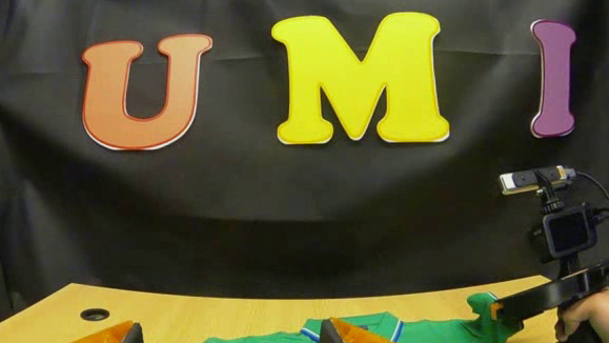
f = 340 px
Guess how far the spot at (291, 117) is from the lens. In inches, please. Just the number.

23.8

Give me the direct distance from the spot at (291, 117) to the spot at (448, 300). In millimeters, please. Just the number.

495

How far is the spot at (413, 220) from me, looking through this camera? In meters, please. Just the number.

0.621

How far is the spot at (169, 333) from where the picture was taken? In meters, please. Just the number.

0.424

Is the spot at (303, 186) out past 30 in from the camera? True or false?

False.

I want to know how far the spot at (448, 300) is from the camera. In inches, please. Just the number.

22.3

